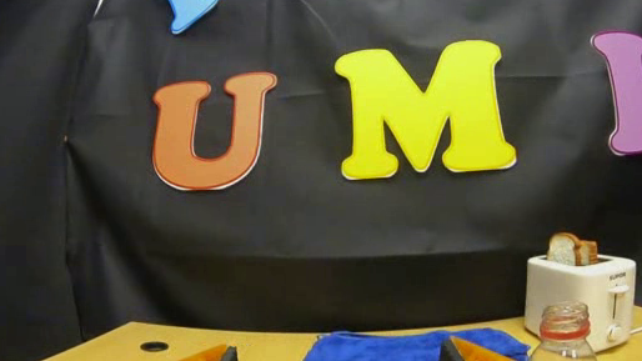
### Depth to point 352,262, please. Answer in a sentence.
Point 352,262 appears at a camera distance of 68.8 centimetres.

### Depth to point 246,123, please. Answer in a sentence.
Point 246,123 appears at a camera distance of 79.4 centimetres.

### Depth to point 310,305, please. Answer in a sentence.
Point 310,305 appears at a camera distance of 70.1 centimetres.

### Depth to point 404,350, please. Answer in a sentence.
Point 404,350 appears at a camera distance of 53.6 centimetres.

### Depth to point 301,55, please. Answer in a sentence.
Point 301,55 appears at a camera distance of 79.5 centimetres.

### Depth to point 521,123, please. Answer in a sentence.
Point 521,123 appears at a camera distance of 65.2 centimetres.

